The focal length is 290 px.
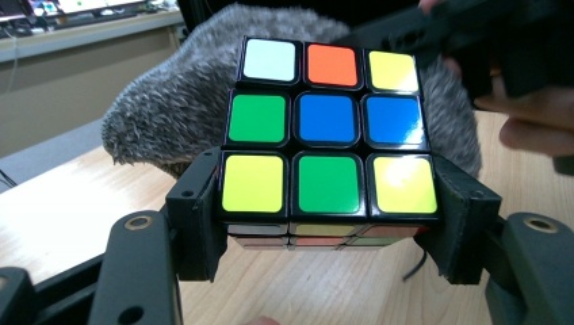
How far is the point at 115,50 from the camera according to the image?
1.450 metres

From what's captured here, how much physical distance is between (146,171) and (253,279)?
22.3cm

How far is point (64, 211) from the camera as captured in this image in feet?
1.021

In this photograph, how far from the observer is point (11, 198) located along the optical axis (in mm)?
345

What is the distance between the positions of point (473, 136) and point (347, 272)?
5.19 inches

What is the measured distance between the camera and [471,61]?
0.448 ft

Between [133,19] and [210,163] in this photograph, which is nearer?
[210,163]

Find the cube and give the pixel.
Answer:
(329, 138)

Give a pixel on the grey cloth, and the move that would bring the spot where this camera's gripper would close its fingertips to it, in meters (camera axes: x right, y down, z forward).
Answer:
(169, 102), offset (-0.064, -0.036, 0.024)

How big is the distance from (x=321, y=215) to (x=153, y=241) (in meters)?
0.042

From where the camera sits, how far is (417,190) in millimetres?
82

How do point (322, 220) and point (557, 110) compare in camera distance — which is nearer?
point (322, 220)

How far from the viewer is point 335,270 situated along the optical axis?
0.716 feet

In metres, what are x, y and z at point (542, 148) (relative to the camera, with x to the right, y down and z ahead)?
(0.133, -0.007, 0.152)

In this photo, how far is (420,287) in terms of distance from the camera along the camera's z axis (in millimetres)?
199

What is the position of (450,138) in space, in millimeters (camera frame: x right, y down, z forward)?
(71, -10, 126)

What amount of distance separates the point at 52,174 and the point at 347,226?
0.444m

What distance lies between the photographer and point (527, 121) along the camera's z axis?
0.152 metres

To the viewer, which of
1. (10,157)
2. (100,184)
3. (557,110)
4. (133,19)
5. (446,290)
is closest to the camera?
(557,110)
